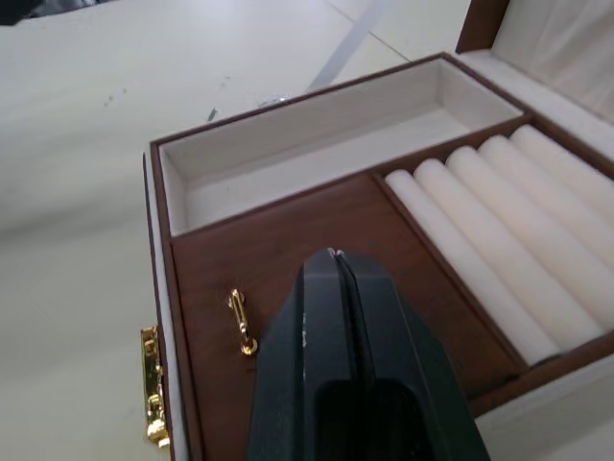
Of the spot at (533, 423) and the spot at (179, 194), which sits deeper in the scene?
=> the spot at (179, 194)
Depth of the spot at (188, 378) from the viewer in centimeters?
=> 9.4 centimetres
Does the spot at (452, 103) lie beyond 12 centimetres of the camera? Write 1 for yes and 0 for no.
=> 1
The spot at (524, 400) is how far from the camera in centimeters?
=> 8.2 centimetres
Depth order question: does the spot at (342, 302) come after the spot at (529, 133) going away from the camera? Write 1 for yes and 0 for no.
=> 0
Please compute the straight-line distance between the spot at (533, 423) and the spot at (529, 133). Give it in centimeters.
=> 10.3 centimetres
